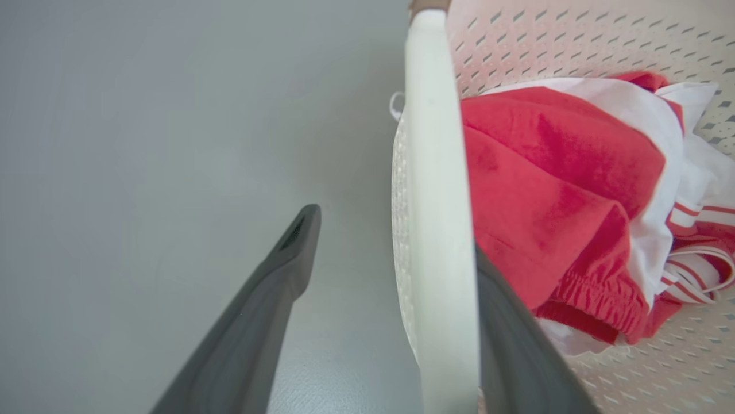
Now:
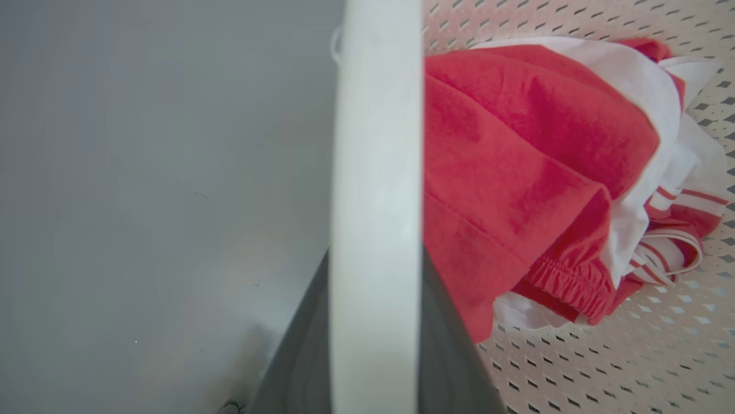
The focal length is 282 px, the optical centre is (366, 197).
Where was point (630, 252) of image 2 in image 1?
[660, 269]
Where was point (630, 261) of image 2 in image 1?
[662, 278]
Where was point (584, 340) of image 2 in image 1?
[628, 365]
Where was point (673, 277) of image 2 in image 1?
[711, 294]
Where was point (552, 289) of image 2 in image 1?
[585, 306]
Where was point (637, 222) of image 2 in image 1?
[661, 238]
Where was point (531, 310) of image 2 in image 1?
[569, 337]
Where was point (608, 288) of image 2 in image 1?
[641, 304]
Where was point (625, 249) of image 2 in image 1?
[654, 266]
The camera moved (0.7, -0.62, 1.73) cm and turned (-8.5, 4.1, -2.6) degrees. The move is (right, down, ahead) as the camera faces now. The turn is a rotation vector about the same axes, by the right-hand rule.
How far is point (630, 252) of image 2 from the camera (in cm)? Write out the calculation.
Match in image 1: (660, 269)
Lens distortion: too large to triangulate
Depth by eye ≈ 15.1 cm
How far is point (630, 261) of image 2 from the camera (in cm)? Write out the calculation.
Match in image 1: (662, 278)
Lens distortion: too large to triangulate
Depth by eye ≈ 15.7 cm
